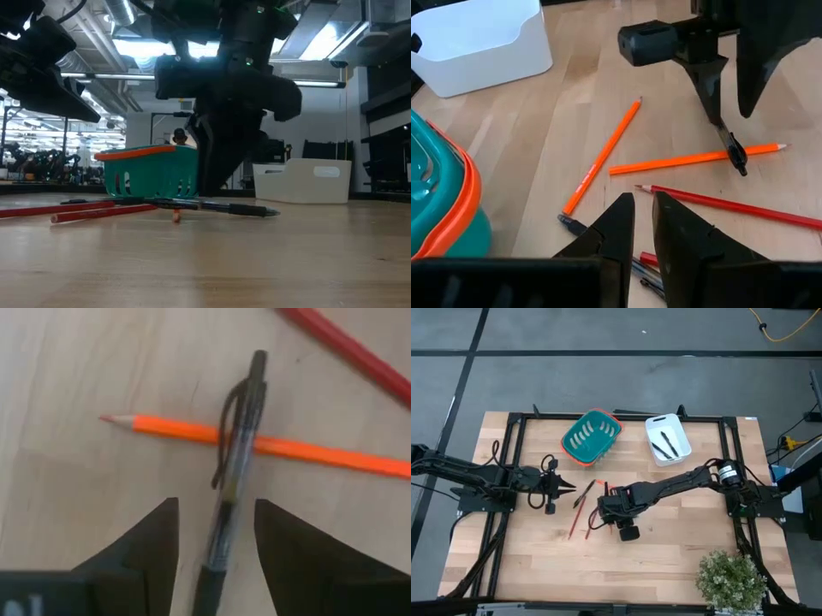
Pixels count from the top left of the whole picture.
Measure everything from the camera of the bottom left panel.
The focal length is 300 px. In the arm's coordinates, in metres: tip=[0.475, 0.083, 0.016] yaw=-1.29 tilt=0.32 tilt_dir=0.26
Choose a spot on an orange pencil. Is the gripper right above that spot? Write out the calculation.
Orange pencil: at (333, 452)
Going straight down, the gripper lands at: (211, 510)
Gap right in the image ≈ 0.052 m
Gap up in the image ≈ 0.026 m
Image right, in the arm's axes = (cos(yaw), sin(yaw)) = (cos(-1.29), sin(-1.29)) = (0.277, -0.961)
Image up, in the arm's axes = (-sin(yaw), cos(yaw)) = (0.961, 0.277)
Move = gap right * image right + gap up * image up = 0.052 * (0.277, -0.961) + 0.026 * (0.961, 0.277) = (0.039, -0.043) m
Target = tip + move = (0.475, 0.083) + (0.039, -0.043) = (0.514, 0.040) m
Length of the move = sqrt(0.039^2 + (-0.043)^2) = 0.058 m
Lined up (within 0.02 m)? 0.058 >= 0.02, so no
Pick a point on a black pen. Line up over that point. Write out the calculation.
Black pen: at (235, 452)
Going straight down, the gripper lands at: (211, 510)
Gap right in the image ≈ 0.009 m
Gap up in the image ≈ 0.025 m
Image right, in the arm's axes = (cos(yaw), sin(yaw)) = (cos(-1.29), sin(-1.29)) = (0.277, -0.961)
Image up, in the arm's axes = (-sin(yaw), cos(yaw)) = (0.961, 0.277)
Move = gap right * image right + gap up * image up = 0.009 * (0.277, -0.961) + 0.025 * (0.961, 0.277) = (0.027, -0.002) m
Target = tip + move = (0.475, 0.083) + (0.027, -0.002) = (0.502, 0.081) m
Length of the move = sqrt(0.027^2 + (-0.002)^2) = 0.027 m
Lined up to begin with (within 0.02 m)? 0.027 >= 0.02, so no
